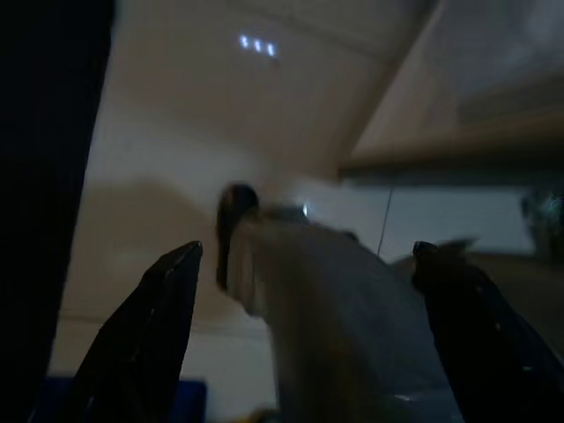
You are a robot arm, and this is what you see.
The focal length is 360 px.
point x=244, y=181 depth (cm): 60.3
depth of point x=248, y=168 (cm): 60.4
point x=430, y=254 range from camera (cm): 10.4
